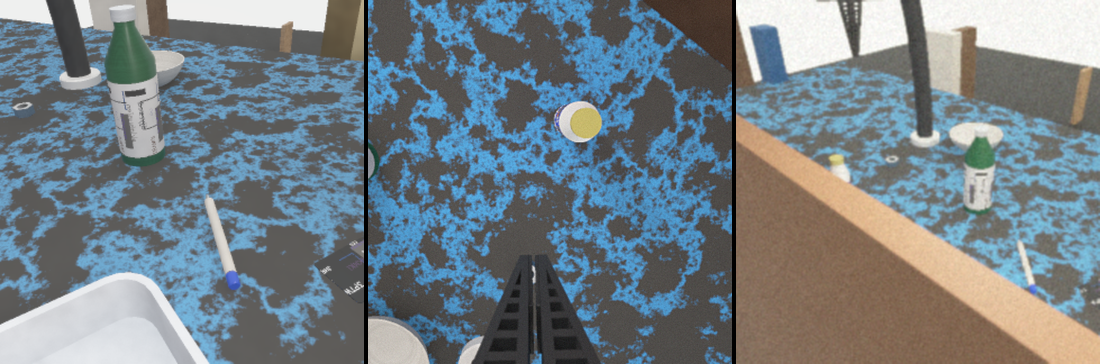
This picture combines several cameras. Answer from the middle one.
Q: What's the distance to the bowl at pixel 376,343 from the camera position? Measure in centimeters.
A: 51.2 cm.
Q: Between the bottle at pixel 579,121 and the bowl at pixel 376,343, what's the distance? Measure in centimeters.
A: 48.9 cm.
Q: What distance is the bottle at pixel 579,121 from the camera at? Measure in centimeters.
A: 31.9 cm.
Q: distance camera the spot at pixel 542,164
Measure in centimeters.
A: 47.0 cm.
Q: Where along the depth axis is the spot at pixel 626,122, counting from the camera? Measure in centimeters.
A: 46.4 cm.
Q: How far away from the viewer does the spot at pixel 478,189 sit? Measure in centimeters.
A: 47.2 cm.
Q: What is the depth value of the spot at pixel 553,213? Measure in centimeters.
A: 48.6 cm.
